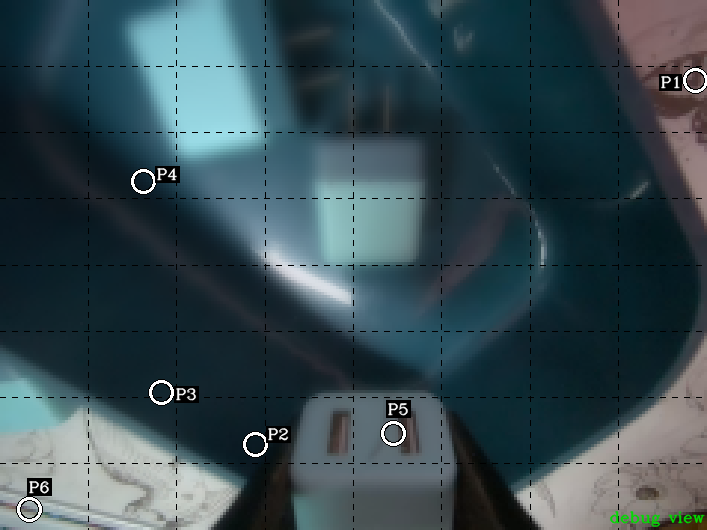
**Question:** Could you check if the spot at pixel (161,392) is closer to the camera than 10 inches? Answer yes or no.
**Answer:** yes

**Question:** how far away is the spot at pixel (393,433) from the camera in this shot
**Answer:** 3.0 inches

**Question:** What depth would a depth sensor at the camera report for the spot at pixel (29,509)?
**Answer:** 9.2 inches

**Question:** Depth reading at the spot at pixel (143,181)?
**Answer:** 5.3 inches

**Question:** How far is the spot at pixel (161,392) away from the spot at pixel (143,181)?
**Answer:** 3.2 inches

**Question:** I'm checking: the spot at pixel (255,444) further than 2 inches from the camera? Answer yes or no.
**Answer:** yes

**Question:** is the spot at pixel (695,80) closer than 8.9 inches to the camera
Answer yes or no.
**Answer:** yes

